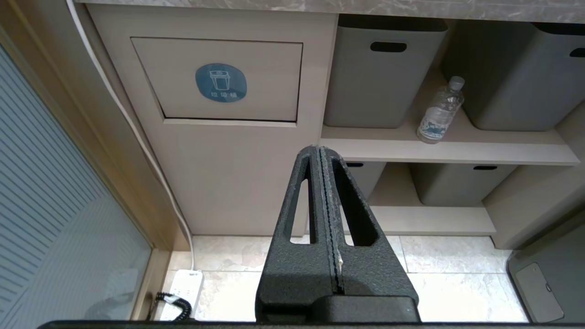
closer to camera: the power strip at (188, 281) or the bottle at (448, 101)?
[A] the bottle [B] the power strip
[A]
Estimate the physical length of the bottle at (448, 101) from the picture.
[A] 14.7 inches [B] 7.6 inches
[B]
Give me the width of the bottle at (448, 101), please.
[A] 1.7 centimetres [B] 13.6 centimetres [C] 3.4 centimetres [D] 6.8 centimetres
[D]
